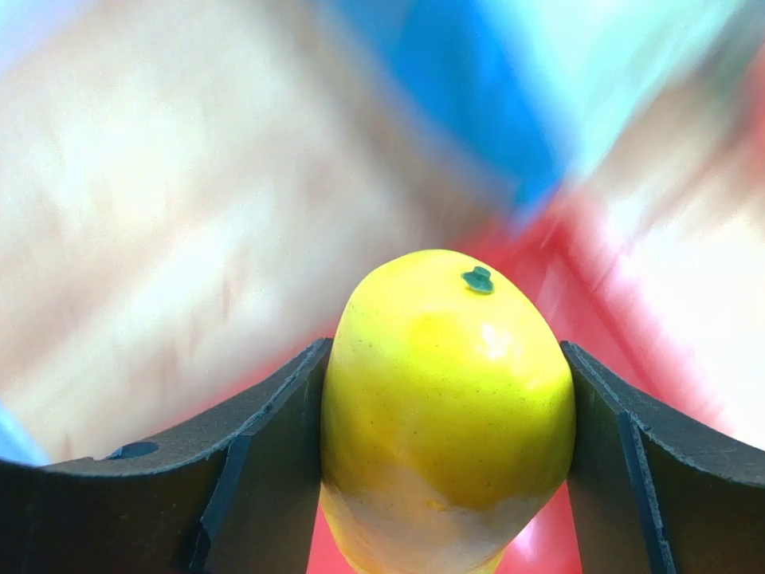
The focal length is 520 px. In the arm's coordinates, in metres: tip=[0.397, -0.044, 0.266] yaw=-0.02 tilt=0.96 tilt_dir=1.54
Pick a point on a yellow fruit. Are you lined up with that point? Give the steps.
Yellow fruit: at (449, 406)
Spot straight below the gripper: (448, 357)
Error right in the picture ≈ -0.001 m
Error up in the picture ≈ -0.008 m
Picture right, in the arm's axes = (cos(yaw), sin(yaw)) = (cos(-0.02), sin(-0.02)) = (1.000, -0.020)
Picture up, in the arm's axes = (-sin(yaw), cos(yaw)) = (0.020, 1.000)
Move = error right × picture right + error up × picture up = -0.001 × (1.000, -0.020) + (-0.008) × (0.020, 1.000) = (-0.001, -0.008) m
Target = tip + move = (0.397, -0.044) + (-0.001, -0.008) = (0.396, -0.052) m
Distance to move = √((-0.001)² + (-0.008)²) = 0.008 m
Lined up (within 0.02 m)? 0.008 < 0.02, so yes
